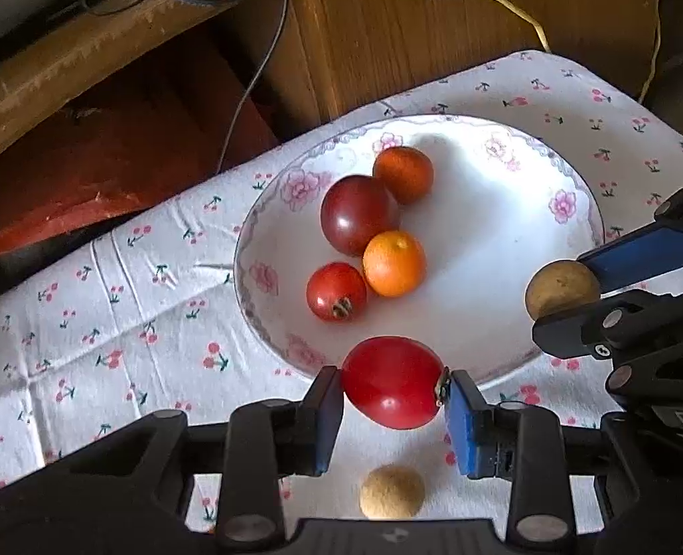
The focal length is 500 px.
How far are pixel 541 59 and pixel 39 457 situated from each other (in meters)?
0.44

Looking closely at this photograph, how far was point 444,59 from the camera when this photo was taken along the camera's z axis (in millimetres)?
353

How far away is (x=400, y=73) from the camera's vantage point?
13.52 inches

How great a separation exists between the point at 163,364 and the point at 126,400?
0.093ft

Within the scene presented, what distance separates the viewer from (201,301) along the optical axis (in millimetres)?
276

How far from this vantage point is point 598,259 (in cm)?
16.7

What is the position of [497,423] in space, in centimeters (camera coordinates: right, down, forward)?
(3.5, 3.3, 10.5)

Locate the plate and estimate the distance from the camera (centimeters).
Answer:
(582,201), 22.2 centimeters

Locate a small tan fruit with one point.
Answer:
(392,493)

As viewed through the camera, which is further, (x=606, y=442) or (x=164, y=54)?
(x=164, y=54)

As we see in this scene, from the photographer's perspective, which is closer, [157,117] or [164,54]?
[157,117]

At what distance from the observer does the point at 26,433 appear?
0.24 metres

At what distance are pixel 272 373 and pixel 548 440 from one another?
174 mm

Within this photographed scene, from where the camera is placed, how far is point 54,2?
265mm

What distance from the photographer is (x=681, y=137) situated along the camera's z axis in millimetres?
273

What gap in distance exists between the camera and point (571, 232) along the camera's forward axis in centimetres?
22.5

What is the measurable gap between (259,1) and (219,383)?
0.30 metres

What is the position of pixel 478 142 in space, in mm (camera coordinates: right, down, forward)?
(79, -79, 277)

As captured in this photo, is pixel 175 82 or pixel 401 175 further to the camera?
pixel 175 82

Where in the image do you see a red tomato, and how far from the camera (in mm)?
(393,382), 140 mm
